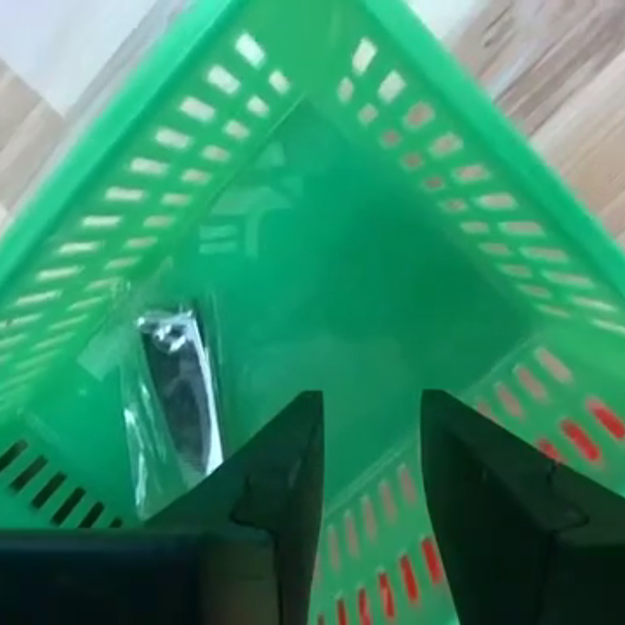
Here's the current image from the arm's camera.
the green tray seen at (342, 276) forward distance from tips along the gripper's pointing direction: 46 mm
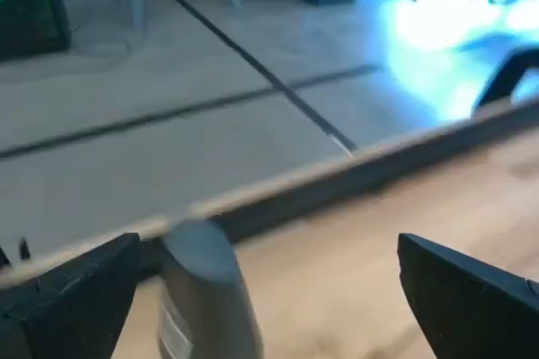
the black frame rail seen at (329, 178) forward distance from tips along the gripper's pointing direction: 165 mm
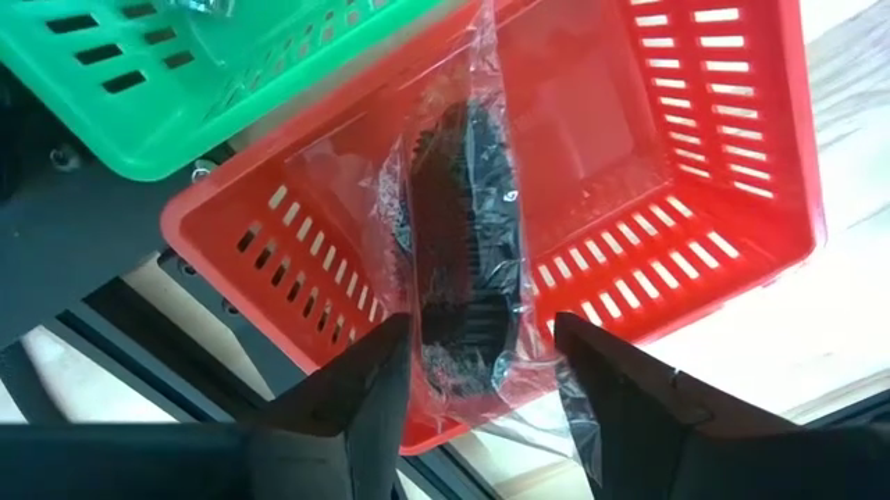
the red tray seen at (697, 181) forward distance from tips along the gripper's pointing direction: 66 mm
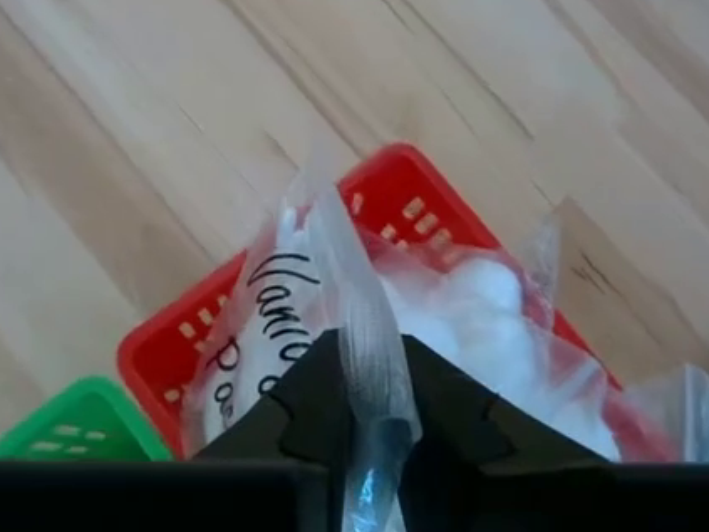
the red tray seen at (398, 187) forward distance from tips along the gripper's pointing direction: 78 mm
